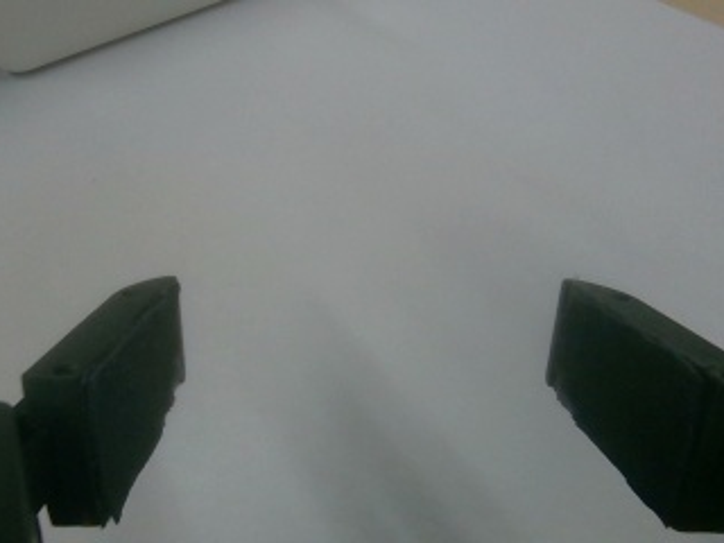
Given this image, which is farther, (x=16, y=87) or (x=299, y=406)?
(x=16, y=87)

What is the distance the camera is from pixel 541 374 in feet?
0.593

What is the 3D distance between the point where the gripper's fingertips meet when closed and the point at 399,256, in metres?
0.099

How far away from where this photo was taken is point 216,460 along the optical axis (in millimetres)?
160

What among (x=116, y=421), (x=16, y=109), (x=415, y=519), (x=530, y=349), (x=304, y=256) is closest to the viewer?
(x=116, y=421)

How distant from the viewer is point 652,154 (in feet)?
0.812

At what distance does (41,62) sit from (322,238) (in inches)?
8.49

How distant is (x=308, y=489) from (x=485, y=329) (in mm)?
87

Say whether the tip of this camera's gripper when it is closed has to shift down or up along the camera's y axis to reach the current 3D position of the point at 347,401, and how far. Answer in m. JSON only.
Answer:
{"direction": "down", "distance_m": 0.039}

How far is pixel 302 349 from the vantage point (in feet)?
0.603

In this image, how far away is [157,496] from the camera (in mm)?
153

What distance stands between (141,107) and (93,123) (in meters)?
0.027

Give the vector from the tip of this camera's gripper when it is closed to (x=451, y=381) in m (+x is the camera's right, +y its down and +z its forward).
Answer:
(0.032, 0.033, 0.066)

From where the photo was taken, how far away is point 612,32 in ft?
1.019

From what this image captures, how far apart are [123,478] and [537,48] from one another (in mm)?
315

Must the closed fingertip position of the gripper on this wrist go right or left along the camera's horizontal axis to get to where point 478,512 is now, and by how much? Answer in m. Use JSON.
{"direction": "right", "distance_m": 0.036}

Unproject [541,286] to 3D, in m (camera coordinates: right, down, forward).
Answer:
(0.071, 0.006, 0.202)

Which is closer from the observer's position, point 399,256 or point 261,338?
point 261,338

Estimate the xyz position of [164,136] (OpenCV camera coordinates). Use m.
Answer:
(-0.105, -0.071, 0.251)

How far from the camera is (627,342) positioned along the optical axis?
0.265 ft

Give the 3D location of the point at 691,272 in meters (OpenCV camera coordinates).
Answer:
(0.131, 0.000, 0.207)

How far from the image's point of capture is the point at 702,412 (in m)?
0.069

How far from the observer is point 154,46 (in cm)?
29.9

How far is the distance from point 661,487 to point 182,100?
0.897 ft

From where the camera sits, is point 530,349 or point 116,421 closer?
point 116,421

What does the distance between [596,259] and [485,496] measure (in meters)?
0.109

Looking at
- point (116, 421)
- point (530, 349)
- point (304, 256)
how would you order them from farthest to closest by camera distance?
point (304, 256) → point (530, 349) → point (116, 421)
